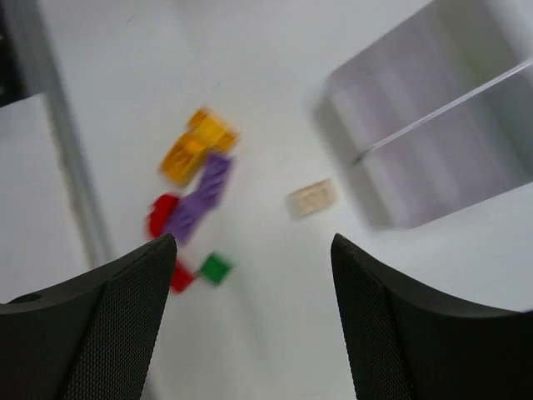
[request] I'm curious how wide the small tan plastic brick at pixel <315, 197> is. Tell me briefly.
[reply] 3.3 centimetres wide.
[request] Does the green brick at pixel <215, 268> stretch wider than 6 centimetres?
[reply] no
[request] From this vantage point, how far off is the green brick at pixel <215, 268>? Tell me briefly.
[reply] Depth: 39.8 centimetres.
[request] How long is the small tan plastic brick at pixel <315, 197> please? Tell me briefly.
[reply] That's around 5.4 centimetres.
